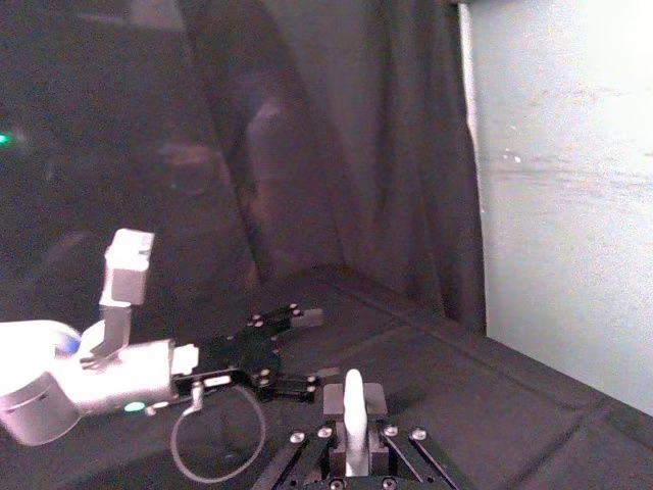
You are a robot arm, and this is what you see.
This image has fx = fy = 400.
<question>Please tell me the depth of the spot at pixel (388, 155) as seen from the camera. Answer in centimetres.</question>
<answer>About 84.1 centimetres.</answer>
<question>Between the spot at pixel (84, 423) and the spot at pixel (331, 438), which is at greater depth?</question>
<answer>The spot at pixel (84, 423).</answer>
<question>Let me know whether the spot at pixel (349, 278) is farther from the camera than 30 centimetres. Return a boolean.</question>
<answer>True</answer>
